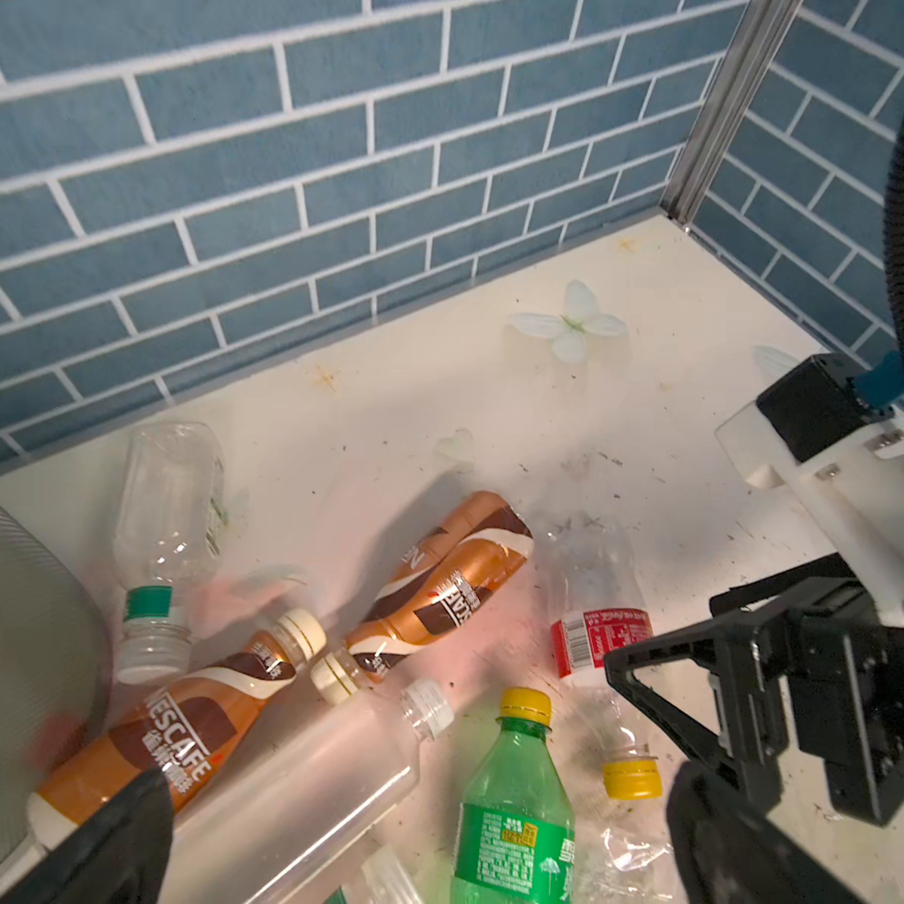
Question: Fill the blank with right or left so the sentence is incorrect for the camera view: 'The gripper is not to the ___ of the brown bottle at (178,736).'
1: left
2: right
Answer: 2: right

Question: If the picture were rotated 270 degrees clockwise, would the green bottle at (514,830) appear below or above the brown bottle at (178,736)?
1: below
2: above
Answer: 2: above

